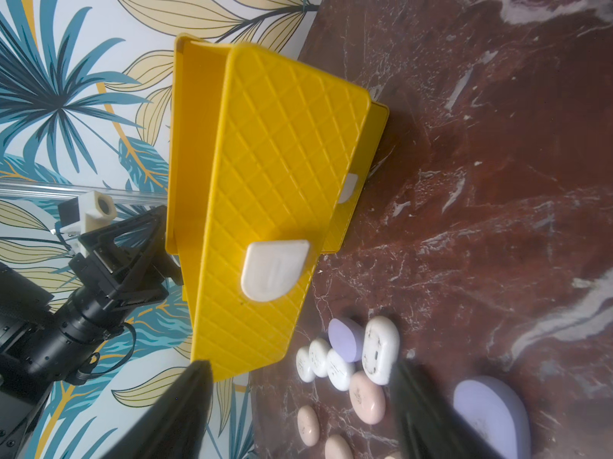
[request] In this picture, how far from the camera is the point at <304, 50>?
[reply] approximately 50.8 centimeters
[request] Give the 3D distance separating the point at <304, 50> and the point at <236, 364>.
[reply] approximately 53.6 centimeters
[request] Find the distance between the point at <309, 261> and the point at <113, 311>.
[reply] approximately 23.7 centimeters
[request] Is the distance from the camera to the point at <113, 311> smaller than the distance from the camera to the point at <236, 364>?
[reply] no
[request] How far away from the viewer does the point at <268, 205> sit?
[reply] approximately 12.3 centimeters
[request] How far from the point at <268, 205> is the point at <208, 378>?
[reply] approximately 7.0 centimeters
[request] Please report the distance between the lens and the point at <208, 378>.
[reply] approximately 9.4 centimeters
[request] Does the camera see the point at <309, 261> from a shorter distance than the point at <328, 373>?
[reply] yes
